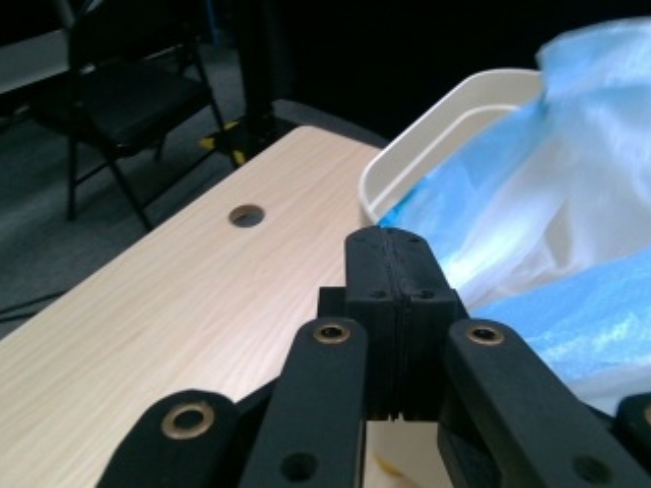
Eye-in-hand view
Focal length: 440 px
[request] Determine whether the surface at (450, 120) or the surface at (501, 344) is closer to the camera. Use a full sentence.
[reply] Between the surface at (501, 344) and the surface at (450, 120), the nearer to the camera turns out to be the surface at (501, 344).
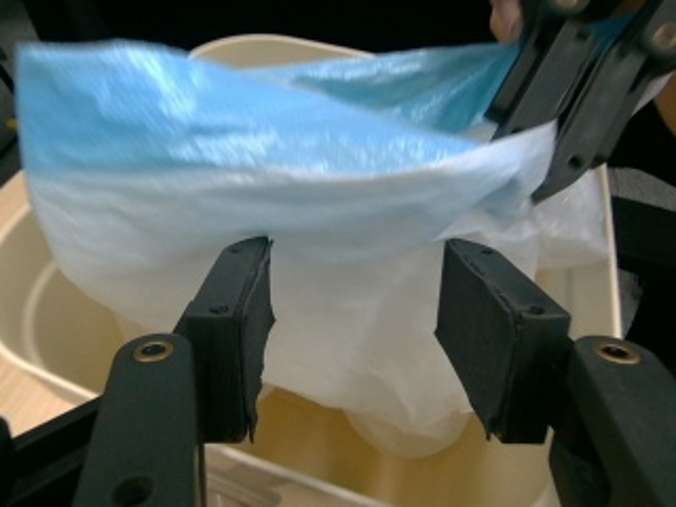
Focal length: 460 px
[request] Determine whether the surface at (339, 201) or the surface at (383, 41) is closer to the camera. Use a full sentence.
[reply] Between the surface at (383, 41) and the surface at (339, 201), the nearer to the camera turns out to be the surface at (339, 201).
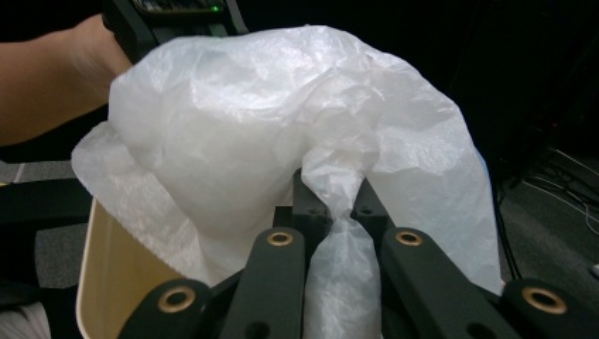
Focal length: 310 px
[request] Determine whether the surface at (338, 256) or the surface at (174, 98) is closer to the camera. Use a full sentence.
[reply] Between the surface at (174, 98) and the surface at (338, 256), the nearer to the camera turns out to be the surface at (338, 256).
